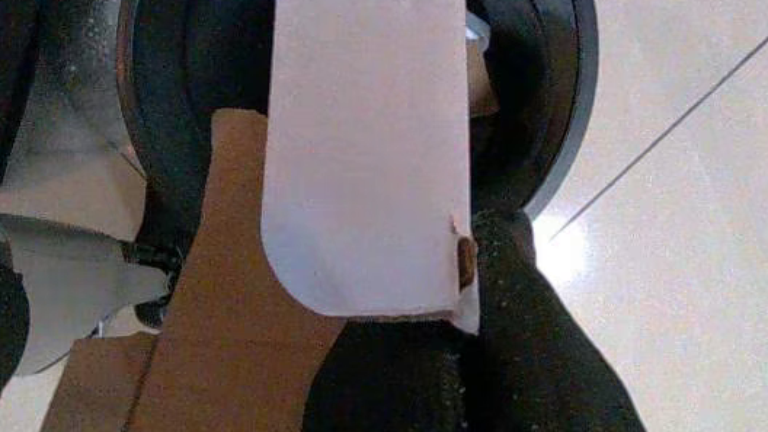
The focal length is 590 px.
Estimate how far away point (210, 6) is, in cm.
34.3
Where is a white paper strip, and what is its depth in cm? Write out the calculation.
Position in the image: (367, 162)
Edges: (272, 83), (466, 83)
Size in pixels = 466 - 272 = 194 px
Actual size ≈ 2.2 cm
Depth = focal length · actual size / size in pixels = 590 · 2.2 / 194 = 6.7 cm
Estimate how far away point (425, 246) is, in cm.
6.1
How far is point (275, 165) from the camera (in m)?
0.065
